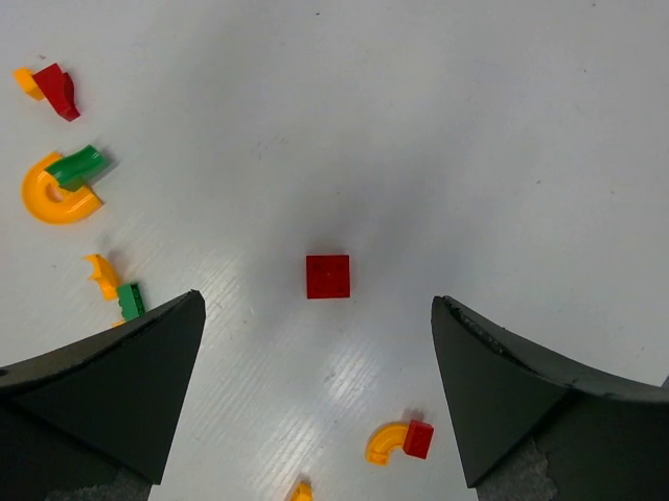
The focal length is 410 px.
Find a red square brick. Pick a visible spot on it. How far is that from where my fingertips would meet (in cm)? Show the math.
Where the fingertips would meet: pixel (316, 301), depth ≈ 14.9 cm
Red square brick: pixel (328, 271), depth ≈ 29.6 cm
Ahead = object depth - fingertip depth = 29.6 - 14.9 = 14.7 cm
Right of the fingertips ≈ 0.3 cm
Down from the fingertips ≈ -0.4 cm
Total distance = √(ahead² + right² + down²) = √(14.7² + 0.3² + (-0.4)²) = 14.7 cm
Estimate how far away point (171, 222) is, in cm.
30.1
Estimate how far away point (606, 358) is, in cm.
34.1
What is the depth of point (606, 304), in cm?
34.2
